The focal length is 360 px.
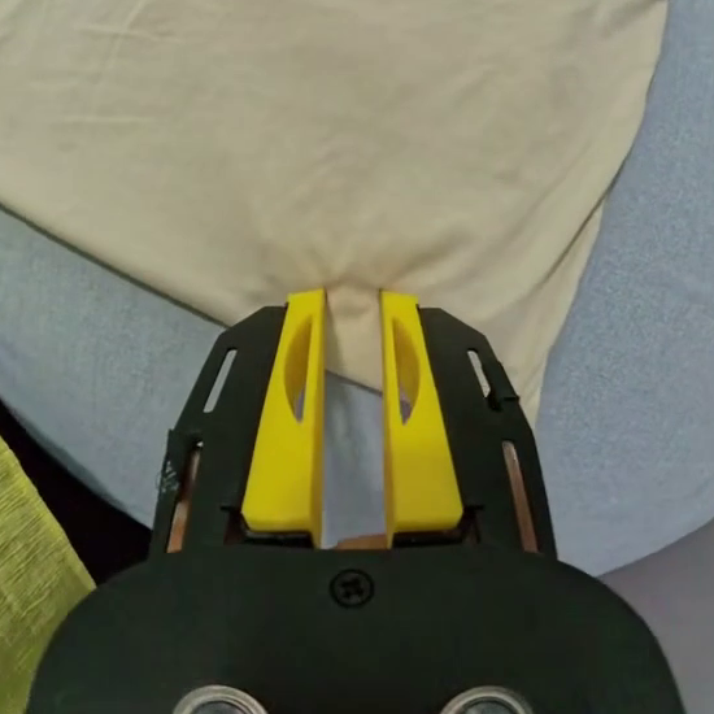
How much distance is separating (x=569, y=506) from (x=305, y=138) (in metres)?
0.368

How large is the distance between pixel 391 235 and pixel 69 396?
1.016ft

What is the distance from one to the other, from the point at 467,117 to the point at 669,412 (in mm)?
301

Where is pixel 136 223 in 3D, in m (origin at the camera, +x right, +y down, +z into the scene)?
(-0.157, -0.090, 0.217)

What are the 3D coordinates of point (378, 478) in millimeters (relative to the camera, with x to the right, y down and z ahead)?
(16, 94, 272)

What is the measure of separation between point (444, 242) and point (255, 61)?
6.85 inches

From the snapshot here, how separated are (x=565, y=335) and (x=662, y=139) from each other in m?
0.174

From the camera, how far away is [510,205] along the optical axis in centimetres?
20.4

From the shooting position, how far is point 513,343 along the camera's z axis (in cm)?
23.1

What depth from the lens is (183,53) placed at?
0.576 feet

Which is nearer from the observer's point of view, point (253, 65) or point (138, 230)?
point (253, 65)

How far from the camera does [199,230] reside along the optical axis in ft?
0.714

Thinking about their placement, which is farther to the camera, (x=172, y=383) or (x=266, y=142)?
(x=172, y=383)

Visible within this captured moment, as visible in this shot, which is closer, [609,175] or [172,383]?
[609,175]

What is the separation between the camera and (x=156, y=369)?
0.826 ft

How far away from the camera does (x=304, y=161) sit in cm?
20.2

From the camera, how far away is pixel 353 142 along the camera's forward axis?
19.6 cm

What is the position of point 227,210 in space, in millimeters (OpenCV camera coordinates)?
(-85, -93, 213)

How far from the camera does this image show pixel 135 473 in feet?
0.952

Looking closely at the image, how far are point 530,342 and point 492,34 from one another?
0.211m

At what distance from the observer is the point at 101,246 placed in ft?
0.729
